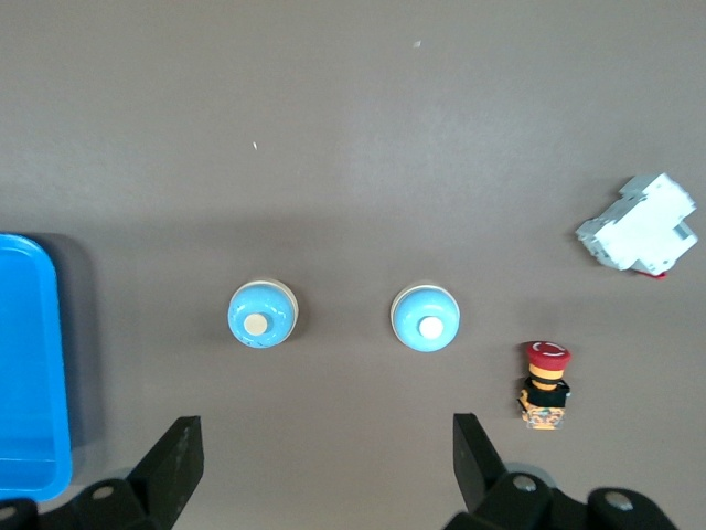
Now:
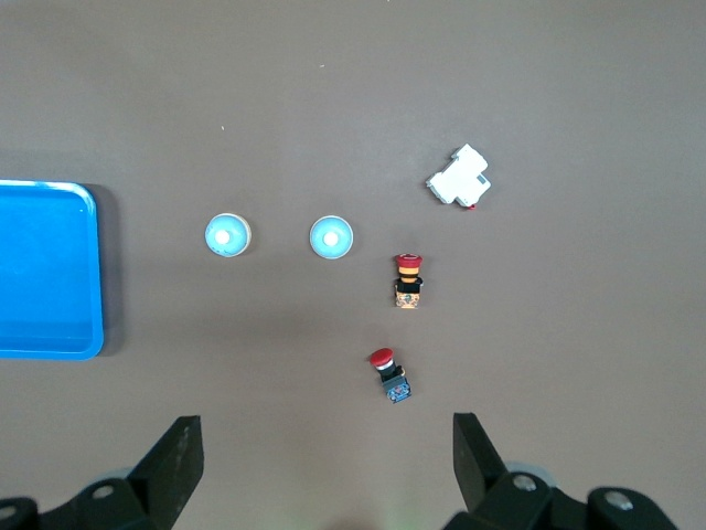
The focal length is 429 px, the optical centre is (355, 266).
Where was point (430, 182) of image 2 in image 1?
[590, 234]
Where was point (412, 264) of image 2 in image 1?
[554, 365]
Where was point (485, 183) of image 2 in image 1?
[689, 238]
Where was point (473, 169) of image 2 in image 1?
[670, 215]
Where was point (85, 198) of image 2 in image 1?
[37, 258]
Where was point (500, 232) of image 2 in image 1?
[689, 308]
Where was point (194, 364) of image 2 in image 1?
[211, 498]
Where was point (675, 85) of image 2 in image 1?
out of view
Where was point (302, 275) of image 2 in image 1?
[377, 372]
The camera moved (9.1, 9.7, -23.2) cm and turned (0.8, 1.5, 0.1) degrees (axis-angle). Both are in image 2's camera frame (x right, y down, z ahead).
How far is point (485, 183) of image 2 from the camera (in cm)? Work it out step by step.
In image 1: (689, 238)
Lens distortion: small
Corrected for the turn = (689, 238) rotated by (-0.8, -1.5, -0.1) degrees = (671, 244)
Parallax in x = 671 - 485 = 186 px
Pixels from centre = 671 - 355 = 316 px
Depth = (focal length * move right - pixels from centre * move ahead) / parallax = (429 * 9.1 - 316 * (-23.2)) / 186 = (3903.9 - (-7331.2)) / 186 = 11235.1 / 186 = 60.4 cm
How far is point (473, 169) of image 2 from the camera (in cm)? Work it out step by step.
In image 1: (670, 215)
Lens distortion: small
Corrected for the turn = (670, 215) rotated by (-0.8, -1.5, -0.1) degrees = (652, 221)
Parallax in x = 652 - 473 = 179 px
Pixels from centre = 652 - 355 = 297 px
Depth = (focal length * move right - pixels from centre * move ahead) / parallax = (429 * 9.1 - 297 * (-23.2)) / 179 = (3903.9 - (-6890.4)) / 179 = 10794.3 / 179 = 60.3 cm
